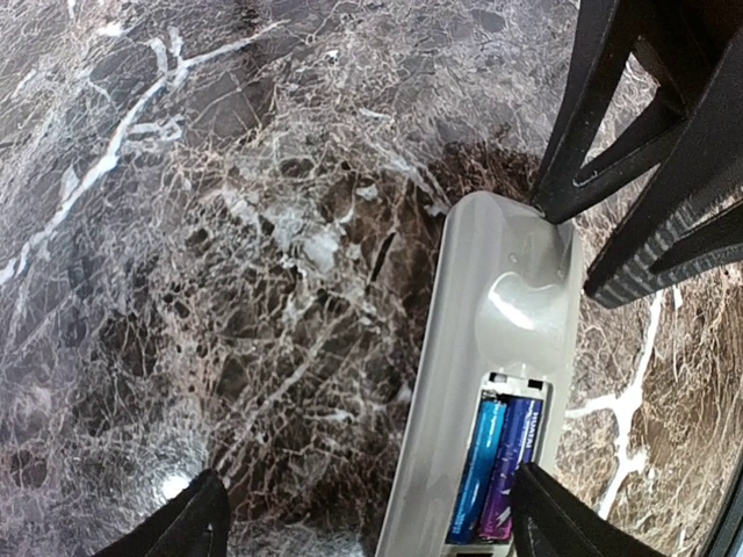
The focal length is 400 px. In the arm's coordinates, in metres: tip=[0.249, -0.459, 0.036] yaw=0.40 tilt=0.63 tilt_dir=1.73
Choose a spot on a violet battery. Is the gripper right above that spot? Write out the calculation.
Violet battery: pixel (525, 411)
Going straight down, the gripper lands at: (359, 470)
Error right in the image: about 0.044 m
Error up in the image: about 0.018 m
Image right, in the arm's axes = (cos(yaw), sin(yaw)) = (cos(0.40), sin(0.40)) = (0.921, 0.389)
Image up, in the arm's axes = (-sin(yaw), cos(yaw)) = (-0.389, 0.921)
Move = error right * image right + error up * image up = 0.044 * (0.921, 0.389) + 0.018 * (-0.389, 0.921) = (0.034, 0.034) m
Target = tip + move = (0.249, -0.459) + (0.034, 0.034) = (0.283, -0.425) m
Length of the move = sqrt(0.034^2 + 0.034^2) = 0.048 m
Lined up (within 0.02 m)? 0.048 >= 0.02, so no
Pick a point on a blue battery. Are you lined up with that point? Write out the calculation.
Blue battery: pixel (491, 414)
Going straight down, the gripper lands at: (359, 470)
Error right in the image: about 0.034 m
Error up in the image: about 0.018 m
Image right, in the arm's axes = (cos(yaw), sin(yaw)) = (cos(0.40), sin(0.40)) = (0.921, 0.389)
Image up, in the arm's axes = (-sin(yaw), cos(yaw)) = (-0.389, 0.921)
Move = error right * image right + error up * image up = 0.034 * (0.921, 0.389) + 0.018 * (-0.389, 0.921) = (0.024, 0.030) m
Target = tip + move = (0.249, -0.459) + (0.024, 0.030) = (0.273, -0.429) m
Length of the move = sqrt(0.024^2 + 0.030^2) = 0.038 m
Lined up (within 0.02 m)? 0.038 >= 0.02, so no
